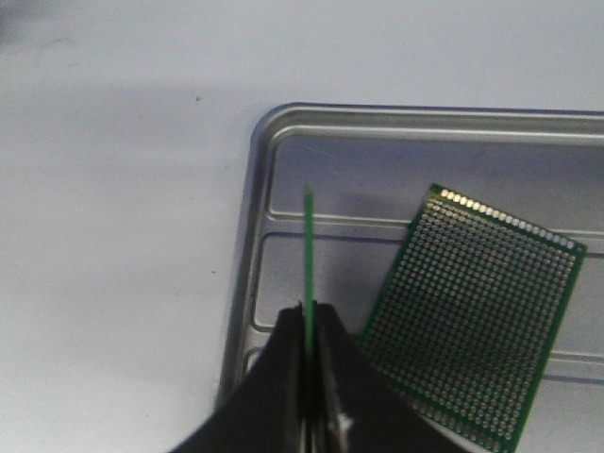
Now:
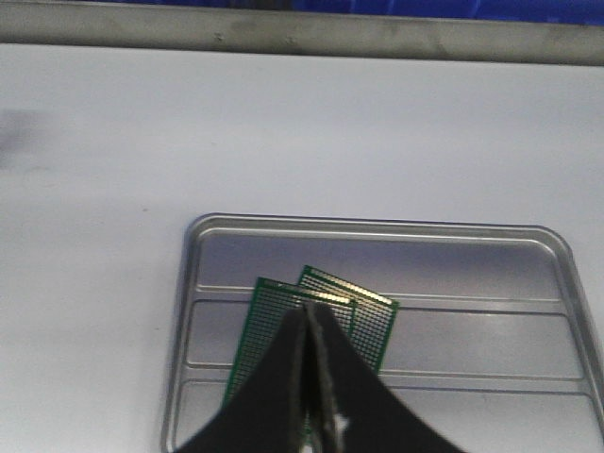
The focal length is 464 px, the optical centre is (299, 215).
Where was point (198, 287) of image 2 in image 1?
[271, 214]
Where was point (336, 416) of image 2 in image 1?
on the gripper
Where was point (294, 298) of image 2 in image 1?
[413, 236]
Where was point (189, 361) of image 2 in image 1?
[257, 322]
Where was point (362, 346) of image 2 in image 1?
[523, 314]
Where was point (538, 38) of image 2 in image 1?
out of view
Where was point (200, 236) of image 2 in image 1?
[274, 138]
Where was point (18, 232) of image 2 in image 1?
[35, 131]
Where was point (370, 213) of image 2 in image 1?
[539, 101]
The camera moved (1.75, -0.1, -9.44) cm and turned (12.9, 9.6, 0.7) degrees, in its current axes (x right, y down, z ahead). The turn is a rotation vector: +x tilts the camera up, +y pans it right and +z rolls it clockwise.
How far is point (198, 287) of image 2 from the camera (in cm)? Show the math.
In image 1: (271, 214)
Lens distortion: small
Corrected for the turn = (271, 214) rotated by (-12.9, -9.6, -0.7) degrees = (190, 323)
Parallax in y = 323 − 287 = 36 px
Pixels from centre = 323 − 215 = 108 px
Depth = (focal length × move down − pixels from centre × move ahead) ÷ parallax = (464 × (-0.1) − 108 × (-9.44)) ÷ 36 = (-46.4 − (-1019.52)) ÷ 36 = 973.12 ÷ 36 = 27.0 cm
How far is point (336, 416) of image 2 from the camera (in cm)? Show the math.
In image 1: it moves with the camera, so can't triangulate
Depth ≈ 6.9 cm
